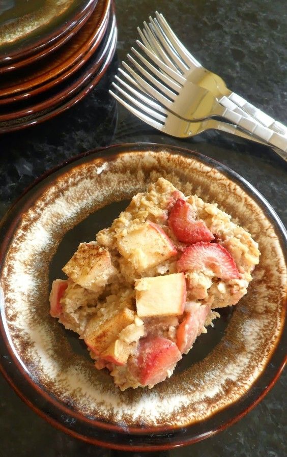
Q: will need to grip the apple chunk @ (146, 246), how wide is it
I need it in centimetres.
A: 2.4 cm
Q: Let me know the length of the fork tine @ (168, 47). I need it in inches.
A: 1.8 in
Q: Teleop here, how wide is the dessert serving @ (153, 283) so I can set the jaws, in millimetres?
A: 76 mm
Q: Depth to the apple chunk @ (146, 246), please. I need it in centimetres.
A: 33.0 cm
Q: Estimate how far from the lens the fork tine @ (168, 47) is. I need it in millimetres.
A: 427 mm
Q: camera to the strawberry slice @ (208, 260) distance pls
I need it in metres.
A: 0.327 m
